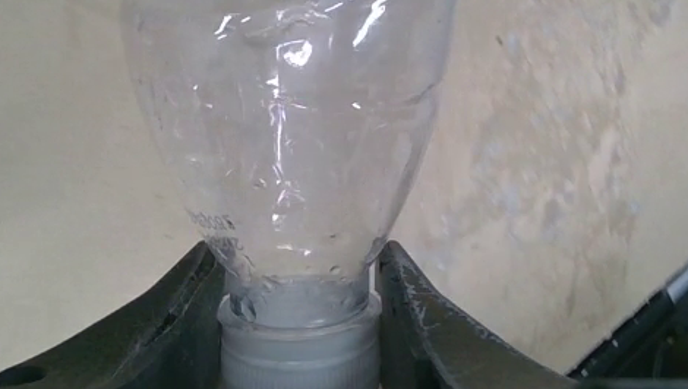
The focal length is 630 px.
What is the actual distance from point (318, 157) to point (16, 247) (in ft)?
0.76

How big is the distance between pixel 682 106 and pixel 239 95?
0.46m

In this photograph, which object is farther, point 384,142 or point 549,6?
point 549,6

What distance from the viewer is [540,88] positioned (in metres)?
0.41

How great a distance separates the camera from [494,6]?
399mm

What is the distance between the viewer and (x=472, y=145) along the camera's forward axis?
389 millimetres

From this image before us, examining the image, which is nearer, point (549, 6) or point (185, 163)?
point (185, 163)

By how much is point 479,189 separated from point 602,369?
15.1 centimetres

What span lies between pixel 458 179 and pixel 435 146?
0.03 metres

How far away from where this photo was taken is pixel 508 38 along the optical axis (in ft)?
1.32

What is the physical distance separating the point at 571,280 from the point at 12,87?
0.35 meters

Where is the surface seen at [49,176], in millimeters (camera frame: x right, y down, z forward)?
(-137, -9, 290)

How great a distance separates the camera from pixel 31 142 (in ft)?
0.94

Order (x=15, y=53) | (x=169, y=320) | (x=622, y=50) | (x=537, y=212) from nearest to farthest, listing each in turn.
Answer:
(x=169, y=320) < (x=15, y=53) < (x=537, y=212) < (x=622, y=50)

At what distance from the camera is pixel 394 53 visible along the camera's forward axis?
0.343 ft

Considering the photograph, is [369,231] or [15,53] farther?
[15,53]

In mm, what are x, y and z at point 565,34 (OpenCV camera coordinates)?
(151, -110, 424)

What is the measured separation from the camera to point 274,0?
0.325 ft

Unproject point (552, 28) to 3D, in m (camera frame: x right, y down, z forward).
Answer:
(0.141, -0.112, 0.419)

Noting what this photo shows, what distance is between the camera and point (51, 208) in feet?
0.95

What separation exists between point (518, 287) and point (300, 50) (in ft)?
1.09

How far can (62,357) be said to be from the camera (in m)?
0.08

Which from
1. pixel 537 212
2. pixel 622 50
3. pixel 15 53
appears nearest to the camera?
pixel 15 53
